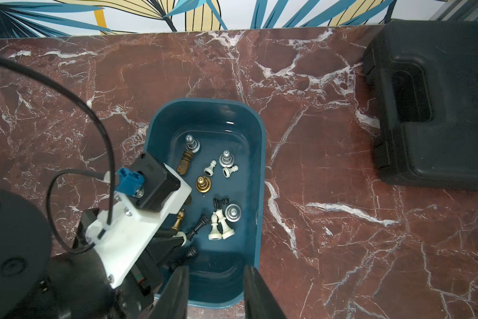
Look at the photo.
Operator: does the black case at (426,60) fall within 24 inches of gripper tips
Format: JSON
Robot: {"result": true}
